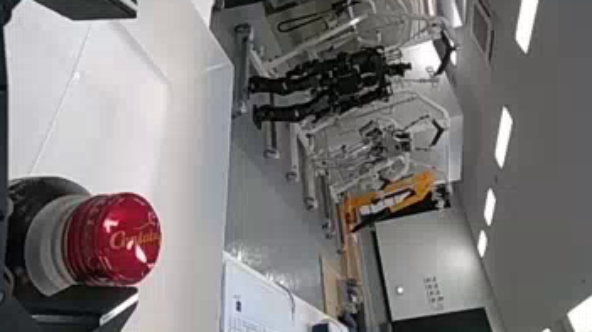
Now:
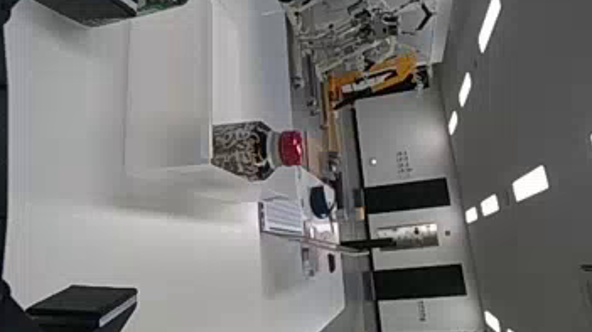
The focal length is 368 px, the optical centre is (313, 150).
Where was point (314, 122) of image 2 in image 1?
[330, 245]
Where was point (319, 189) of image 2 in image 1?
[323, 327]
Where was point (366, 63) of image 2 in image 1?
[382, 181]
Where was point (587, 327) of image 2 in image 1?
out of view
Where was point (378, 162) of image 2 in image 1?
[405, 291]
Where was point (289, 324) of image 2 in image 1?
out of view
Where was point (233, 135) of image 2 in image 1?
out of view
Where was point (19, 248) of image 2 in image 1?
out of view
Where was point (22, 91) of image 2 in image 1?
out of view
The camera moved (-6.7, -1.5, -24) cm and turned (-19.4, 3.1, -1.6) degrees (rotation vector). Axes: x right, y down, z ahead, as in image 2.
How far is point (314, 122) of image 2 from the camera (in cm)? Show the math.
Same point in image 1: (330, 245)
Lens distortion: small
Without the rotation = (330, 245) rotated by (19.4, -3.1, 1.6) degrees = (309, 118)
Disparity in x = 309 − 314 = -5 px, too small to triangulate
Depth by eye ≈ 510.8 cm
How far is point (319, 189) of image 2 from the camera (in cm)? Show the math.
Same point in image 1: (323, 327)
Lens distortion: small
Without the rotation = (323, 327) rotated by (19.4, -3.1, 1.6) degrees = (300, 190)
Disparity in x = 300 − 319 = -19 px
Pixels from centre = 300 − 313 = -13 px
Depth = (focal length × move right − pixels from centre × move ahead) / disparity = (368 × (-6.7) − (-13) × (-24)) / (-19) = (-2465.6 − 312) / (-19) = -2777.6 / (-19) = 146.2 cm
